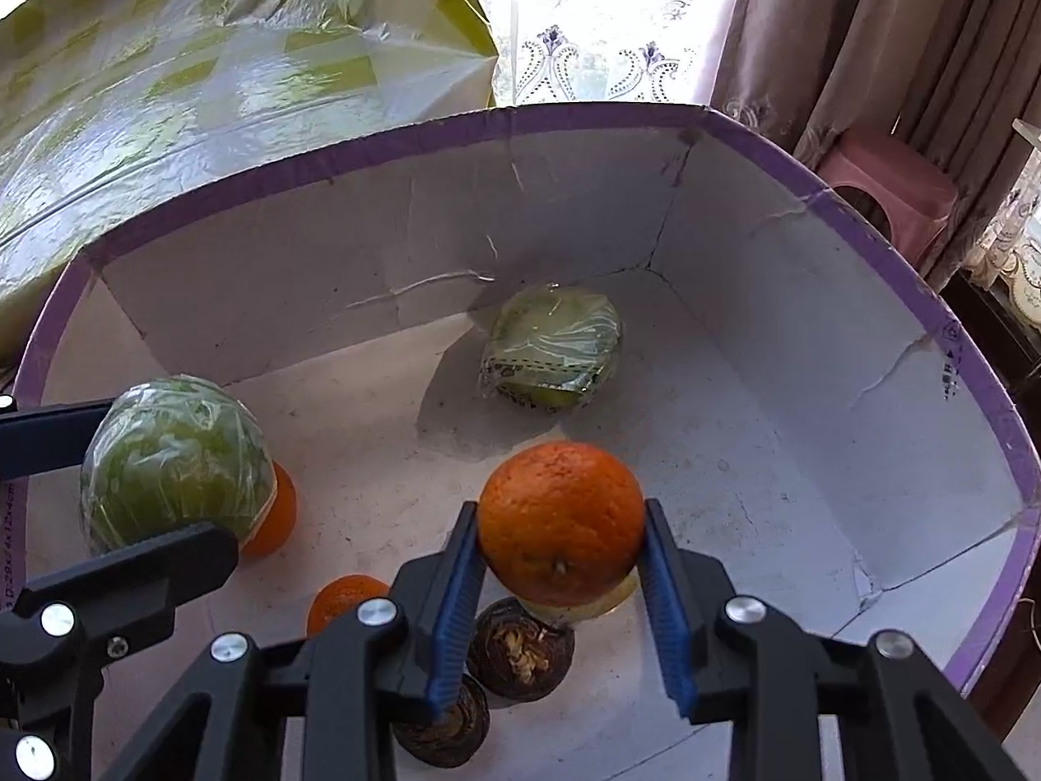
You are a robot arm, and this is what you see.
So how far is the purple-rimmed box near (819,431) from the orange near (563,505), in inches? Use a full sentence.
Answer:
The orange near (563,505) lies at a distance from the purple-rimmed box near (819,431) of about 7.2 in.
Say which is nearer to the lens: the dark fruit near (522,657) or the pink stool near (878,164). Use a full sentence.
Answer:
Comparing the dark fruit near (522,657) and the pink stool near (878,164), the smaller distance from the camera belongs to the dark fruit.
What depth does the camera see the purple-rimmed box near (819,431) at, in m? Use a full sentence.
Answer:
Relative to the camera, the purple-rimmed box near (819,431) sits at a depth of 0.230 m.
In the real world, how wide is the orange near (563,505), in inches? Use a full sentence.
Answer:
The span of the orange near (563,505) from edge to edge is 1.4 in.
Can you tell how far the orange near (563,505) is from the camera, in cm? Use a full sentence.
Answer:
The estimated depth of the orange near (563,505) from the camera is 9.9 cm.
